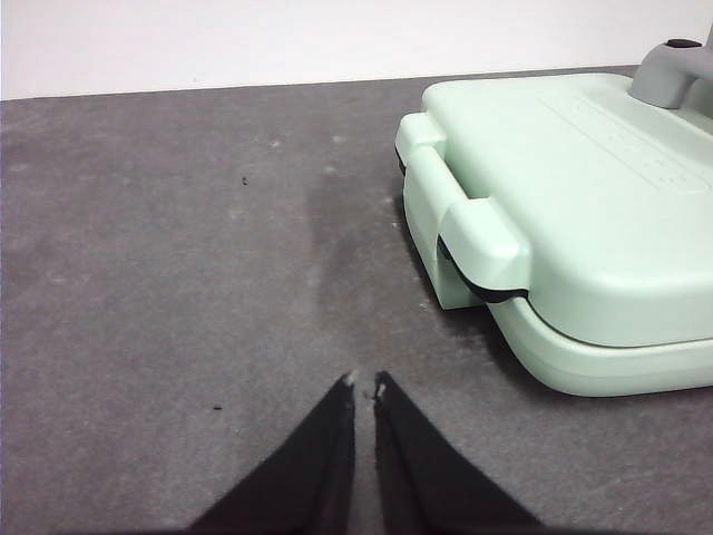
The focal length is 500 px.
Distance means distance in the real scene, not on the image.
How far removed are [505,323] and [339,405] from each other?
15.8 cm

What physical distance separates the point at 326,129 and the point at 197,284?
27.4 centimetres

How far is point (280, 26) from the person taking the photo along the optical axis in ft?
2.081

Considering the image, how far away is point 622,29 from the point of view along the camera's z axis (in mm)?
708

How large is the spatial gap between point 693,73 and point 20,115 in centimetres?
65.9

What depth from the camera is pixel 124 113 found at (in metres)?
0.585

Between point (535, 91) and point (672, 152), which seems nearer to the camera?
point (672, 152)

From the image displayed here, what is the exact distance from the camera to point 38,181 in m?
0.447

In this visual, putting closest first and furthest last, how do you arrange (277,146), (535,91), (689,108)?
1. (689,108)
2. (535,91)
3. (277,146)

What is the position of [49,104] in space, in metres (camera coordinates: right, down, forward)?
(-0.381, -0.198, 0.614)

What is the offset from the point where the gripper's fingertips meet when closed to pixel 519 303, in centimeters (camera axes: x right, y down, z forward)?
(6.8, -1.4, 10.2)

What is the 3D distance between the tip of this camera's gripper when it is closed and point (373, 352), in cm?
15.7

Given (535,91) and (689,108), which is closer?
(689,108)

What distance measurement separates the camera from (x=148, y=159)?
1.576 ft

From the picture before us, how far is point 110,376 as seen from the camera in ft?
0.873

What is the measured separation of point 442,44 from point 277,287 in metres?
0.498

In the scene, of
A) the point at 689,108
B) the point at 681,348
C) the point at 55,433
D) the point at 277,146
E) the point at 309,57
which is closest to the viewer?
the point at 681,348

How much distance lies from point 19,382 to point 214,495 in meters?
0.131

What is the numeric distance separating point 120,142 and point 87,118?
0.309 ft

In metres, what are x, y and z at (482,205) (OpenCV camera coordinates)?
(0.057, -0.030, 0.246)

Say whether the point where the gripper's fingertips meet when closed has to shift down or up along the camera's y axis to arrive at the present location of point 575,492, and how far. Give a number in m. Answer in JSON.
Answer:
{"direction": "down", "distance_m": 0.065}

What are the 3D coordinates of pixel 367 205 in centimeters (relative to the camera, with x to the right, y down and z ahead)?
(0.2, -5.1, 41.0)

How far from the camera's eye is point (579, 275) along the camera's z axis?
0.640ft

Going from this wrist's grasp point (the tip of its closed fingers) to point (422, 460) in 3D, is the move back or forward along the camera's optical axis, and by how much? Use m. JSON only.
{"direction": "back", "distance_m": 0.042}

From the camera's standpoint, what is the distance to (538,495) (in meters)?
0.213

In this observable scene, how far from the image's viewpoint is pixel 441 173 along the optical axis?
0.944 feet

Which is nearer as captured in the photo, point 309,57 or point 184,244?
point 184,244
